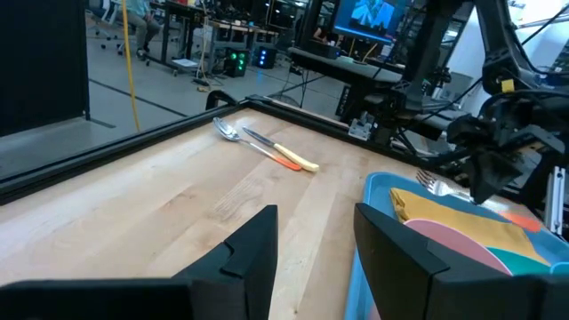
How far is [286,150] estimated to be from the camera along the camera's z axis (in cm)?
56.6

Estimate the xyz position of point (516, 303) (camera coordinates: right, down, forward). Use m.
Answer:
(0.031, 0.019, 0.039)

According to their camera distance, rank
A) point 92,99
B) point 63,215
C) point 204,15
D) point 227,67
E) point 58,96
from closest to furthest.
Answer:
point 63,215 → point 58,96 → point 92,99 → point 204,15 → point 227,67

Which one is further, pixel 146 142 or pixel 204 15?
pixel 204 15

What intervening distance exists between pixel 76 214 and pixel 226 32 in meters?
4.16

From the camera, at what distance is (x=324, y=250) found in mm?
349

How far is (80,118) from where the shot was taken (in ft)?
7.46

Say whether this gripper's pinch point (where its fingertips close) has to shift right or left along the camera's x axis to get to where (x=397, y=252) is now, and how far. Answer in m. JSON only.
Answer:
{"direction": "right", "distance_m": 0.018}

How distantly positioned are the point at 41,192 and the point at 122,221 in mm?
99

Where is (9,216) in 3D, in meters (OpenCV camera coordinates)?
(-0.267, 0.051, 0.274)

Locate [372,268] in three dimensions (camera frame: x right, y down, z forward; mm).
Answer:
(26, 32, 88)

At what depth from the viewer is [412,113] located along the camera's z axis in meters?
0.68

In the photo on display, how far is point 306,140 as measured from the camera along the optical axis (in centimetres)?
68.0

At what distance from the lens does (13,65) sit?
1760mm

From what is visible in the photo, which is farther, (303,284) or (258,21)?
(258,21)

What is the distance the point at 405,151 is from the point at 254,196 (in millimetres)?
511

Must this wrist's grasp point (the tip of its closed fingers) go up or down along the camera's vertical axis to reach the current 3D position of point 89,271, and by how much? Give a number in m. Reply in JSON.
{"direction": "down", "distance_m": 0.075}

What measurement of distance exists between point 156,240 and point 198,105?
307.8 centimetres

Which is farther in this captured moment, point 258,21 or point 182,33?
point 258,21

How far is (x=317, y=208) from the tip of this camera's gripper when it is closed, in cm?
32.6

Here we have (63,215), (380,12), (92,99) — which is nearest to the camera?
(63,215)

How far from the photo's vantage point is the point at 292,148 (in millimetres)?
611

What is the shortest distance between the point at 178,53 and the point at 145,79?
658mm

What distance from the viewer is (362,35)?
130.3 centimetres

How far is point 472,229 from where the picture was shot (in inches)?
18.59

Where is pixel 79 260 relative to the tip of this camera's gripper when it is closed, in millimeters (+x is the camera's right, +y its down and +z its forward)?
(-195, 67, 144)

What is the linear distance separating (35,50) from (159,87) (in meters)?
1.53
